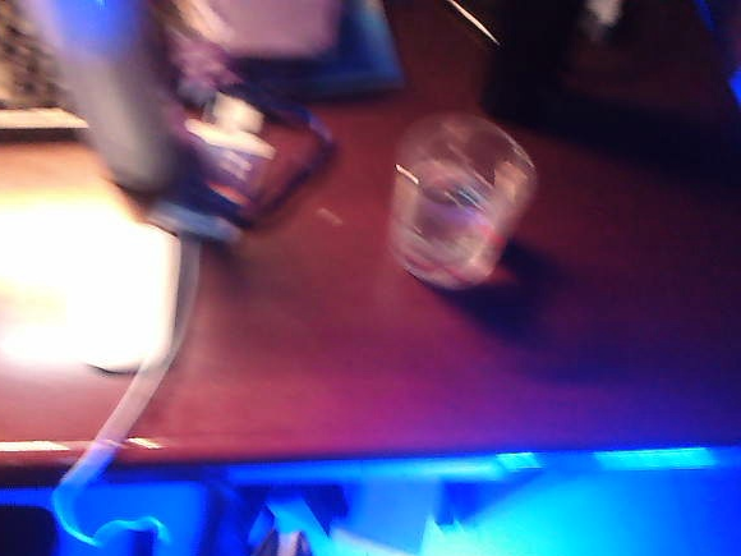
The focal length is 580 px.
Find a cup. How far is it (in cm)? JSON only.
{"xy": [464, 179], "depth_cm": 40.7}
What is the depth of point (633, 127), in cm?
50.4
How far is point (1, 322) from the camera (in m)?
0.397
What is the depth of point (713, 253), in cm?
44.7
